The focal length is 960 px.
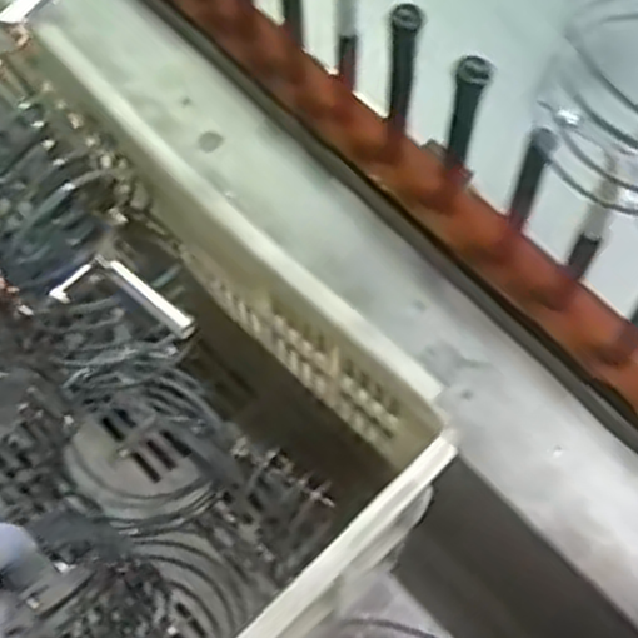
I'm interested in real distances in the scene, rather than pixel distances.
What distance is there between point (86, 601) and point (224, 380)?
204 mm

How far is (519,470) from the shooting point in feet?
1.986

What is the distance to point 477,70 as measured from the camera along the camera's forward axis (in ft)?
1.791

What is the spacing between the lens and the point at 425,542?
2.518 ft

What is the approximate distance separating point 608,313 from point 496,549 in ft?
0.737

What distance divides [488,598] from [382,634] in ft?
0.300

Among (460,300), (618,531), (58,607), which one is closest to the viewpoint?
(618,531)

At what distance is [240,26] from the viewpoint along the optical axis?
0.754 m

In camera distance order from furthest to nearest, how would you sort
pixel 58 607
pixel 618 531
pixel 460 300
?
1. pixel 58 607
2. pixel 460 300
3. pixel 618 531

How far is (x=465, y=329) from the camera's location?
0.658 m

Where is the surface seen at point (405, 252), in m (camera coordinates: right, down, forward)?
(0.062, -0.048, 0.679)

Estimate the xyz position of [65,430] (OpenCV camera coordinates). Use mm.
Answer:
(-200, 89, 781)

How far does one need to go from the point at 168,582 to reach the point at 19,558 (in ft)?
0.933

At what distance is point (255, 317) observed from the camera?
681mm

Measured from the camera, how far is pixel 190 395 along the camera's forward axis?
0.757 metres

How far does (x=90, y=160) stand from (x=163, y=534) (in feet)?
0.905

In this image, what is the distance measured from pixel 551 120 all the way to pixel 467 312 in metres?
0.208

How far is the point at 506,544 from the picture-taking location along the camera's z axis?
73.4 cm

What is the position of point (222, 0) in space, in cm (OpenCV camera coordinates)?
(-7.6, -25.1, 76.0)

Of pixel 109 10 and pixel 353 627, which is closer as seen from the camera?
pixel 353 627

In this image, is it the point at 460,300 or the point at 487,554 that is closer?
the point at 460,300

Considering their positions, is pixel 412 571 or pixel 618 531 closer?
pixel 618 531

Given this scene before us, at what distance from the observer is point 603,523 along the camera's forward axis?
1.956 ft
